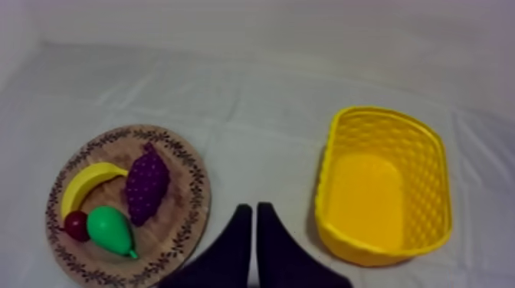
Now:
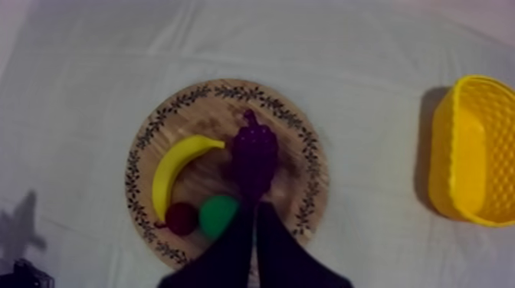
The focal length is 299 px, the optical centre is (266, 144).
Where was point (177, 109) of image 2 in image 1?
[102, 144]
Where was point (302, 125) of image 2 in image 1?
[194, 163]
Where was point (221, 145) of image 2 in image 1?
[125, 173]
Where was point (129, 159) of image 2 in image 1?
[58, 177]
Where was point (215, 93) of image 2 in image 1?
[133, 135]
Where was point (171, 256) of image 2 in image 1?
[64, 258]
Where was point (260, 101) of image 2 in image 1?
[165, 143]
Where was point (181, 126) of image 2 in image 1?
[101, 156]
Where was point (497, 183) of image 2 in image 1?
[415, 225]
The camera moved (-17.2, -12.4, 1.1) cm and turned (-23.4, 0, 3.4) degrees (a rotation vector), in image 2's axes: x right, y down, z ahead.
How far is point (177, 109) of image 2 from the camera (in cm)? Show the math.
Same point in image 1: (102, 144)
Lens distortion: too large to triangulate
Depth: about 44.7 cm
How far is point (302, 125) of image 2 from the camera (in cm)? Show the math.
Same point in image 1: (194, 163)
Lens distortion: small
With the camera's turn undone = (194, 163) rotated by (23.4, 0, -3.4) degrees = (187, 41)
Disparity in x = 187 - 302 = -115 px
Pixels from centre = 187 - 266 = -79 px
Depth = (focal length * move right - pixels from centre * move ahead) / disparity = (299 * (-17.2) - (-79) * 1.1) / (-115) = (-5142.8 - (-86.9)) / (-115) = -5055.9 / (-115) = 44.0 cm
